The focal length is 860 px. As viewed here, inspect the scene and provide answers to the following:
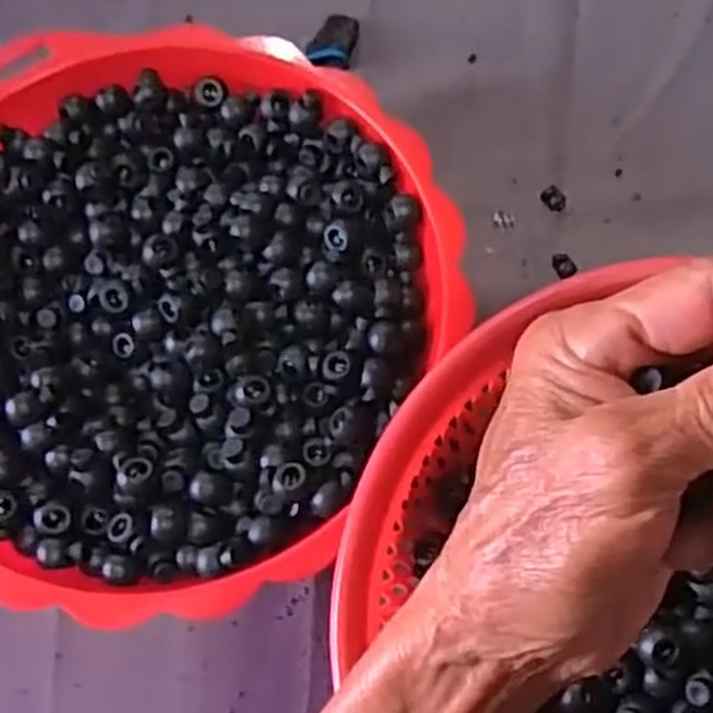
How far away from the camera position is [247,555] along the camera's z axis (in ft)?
1.08

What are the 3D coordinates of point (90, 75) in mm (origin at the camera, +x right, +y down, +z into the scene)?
(-116, -123, 397)

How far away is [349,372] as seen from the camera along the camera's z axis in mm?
352

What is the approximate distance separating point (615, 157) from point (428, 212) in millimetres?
134

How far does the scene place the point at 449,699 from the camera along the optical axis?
0.21 meters

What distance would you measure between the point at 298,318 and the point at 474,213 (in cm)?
11.5

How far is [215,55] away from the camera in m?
0.39

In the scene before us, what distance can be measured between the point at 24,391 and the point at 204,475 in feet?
0.26

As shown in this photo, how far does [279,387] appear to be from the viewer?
36.1cm

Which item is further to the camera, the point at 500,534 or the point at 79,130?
the point at 79,130

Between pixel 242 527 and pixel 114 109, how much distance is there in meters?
0.20

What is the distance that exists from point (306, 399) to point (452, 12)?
0.24 meters

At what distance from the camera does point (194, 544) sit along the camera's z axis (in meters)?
0.34

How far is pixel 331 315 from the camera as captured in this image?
1.216 ft

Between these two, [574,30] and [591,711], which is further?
[574,30]

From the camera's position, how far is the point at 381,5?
1.575 ft

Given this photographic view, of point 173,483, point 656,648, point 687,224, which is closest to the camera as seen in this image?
point 656,648

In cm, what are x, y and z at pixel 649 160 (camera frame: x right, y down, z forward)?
(14.9, -9.9, 43.5)

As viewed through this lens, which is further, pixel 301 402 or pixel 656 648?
pixel 301 402

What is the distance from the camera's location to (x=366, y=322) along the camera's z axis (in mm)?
364

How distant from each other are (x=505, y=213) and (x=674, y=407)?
0.26 metres

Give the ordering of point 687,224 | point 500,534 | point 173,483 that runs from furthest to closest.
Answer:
point 687,224, point 173,483, point 500,534

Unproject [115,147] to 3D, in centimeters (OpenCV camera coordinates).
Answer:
(-10.7, -9.3, 40.2)
